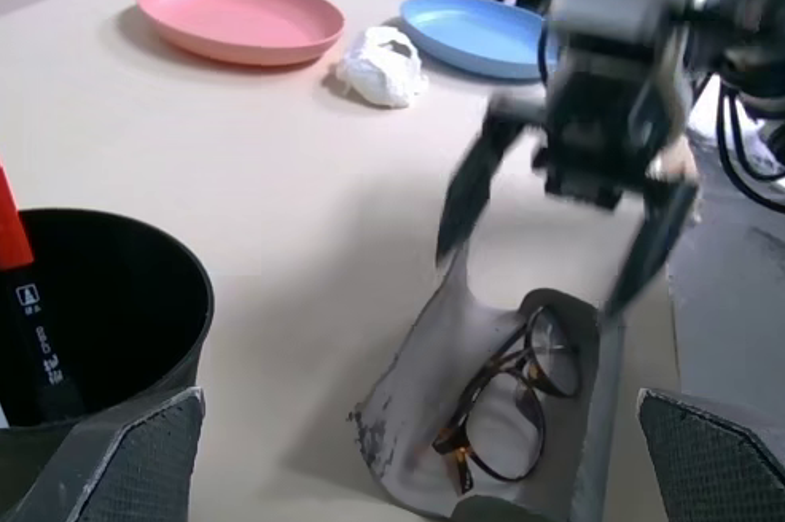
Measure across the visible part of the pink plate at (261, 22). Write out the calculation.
Physical size ≈ 18.5 cm
Edges: (138, 2), (338, 35)
Size in pixels = √((338 - 138)² + (35 - 2)²) = 203 px
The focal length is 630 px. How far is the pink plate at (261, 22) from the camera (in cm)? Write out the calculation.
Depth = focal length × physical size / size in pixels = 630 × 18.5 / 203 = 57.4 cm
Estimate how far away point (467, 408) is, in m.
0.300
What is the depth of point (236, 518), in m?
0.242
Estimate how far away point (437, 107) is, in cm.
55.6
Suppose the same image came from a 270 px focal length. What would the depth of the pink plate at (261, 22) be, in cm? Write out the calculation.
Depth = focal length × physical size / size in pixels = 270 × 18.5 / 203 = 24.6 cm
